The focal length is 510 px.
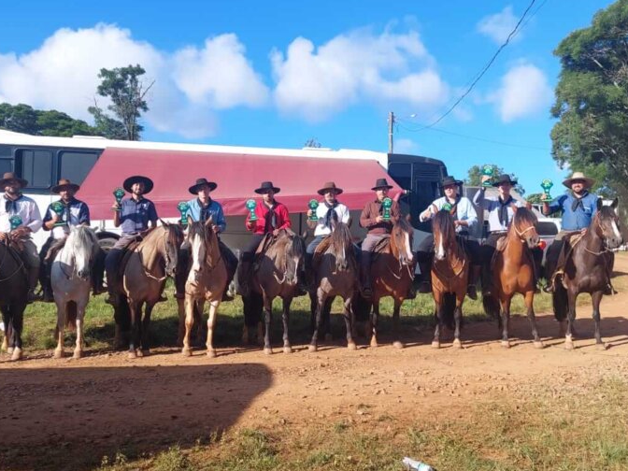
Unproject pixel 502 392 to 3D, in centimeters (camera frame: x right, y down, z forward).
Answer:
(215, 180, 587)

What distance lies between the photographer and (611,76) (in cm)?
3056

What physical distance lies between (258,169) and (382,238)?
6.67 meters

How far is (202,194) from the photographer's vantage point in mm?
8793

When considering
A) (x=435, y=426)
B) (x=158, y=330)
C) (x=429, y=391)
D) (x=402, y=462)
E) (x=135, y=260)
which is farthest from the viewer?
(x=158, y=330)

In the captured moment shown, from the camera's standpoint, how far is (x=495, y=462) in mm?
3991

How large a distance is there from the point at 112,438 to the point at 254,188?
1028 centimetres

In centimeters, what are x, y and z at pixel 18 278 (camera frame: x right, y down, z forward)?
(-464, 67, 792)

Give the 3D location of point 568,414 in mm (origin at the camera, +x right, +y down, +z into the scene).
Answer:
(2504, 1761, 5049)

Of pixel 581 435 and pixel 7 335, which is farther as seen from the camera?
pixel 7 335

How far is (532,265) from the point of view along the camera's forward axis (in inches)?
354

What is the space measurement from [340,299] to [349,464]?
9398 millimetres

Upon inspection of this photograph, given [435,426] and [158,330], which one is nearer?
[435,426]

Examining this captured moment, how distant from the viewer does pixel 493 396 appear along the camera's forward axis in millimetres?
5742

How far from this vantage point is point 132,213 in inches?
355

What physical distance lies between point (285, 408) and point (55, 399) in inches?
103

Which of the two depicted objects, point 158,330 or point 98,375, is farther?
point 158,330

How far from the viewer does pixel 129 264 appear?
27.2 feet

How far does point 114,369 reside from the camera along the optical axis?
7196 mm

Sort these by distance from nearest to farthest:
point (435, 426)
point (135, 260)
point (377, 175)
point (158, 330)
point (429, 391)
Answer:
1. point (435, 426)
2. point (429, 391)
3. point (135, 260)
4. point (158, 330)
5. point (377, 175)

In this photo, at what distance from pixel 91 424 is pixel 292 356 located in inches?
150

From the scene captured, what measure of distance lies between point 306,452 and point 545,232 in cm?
1618

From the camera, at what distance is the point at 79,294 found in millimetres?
8055
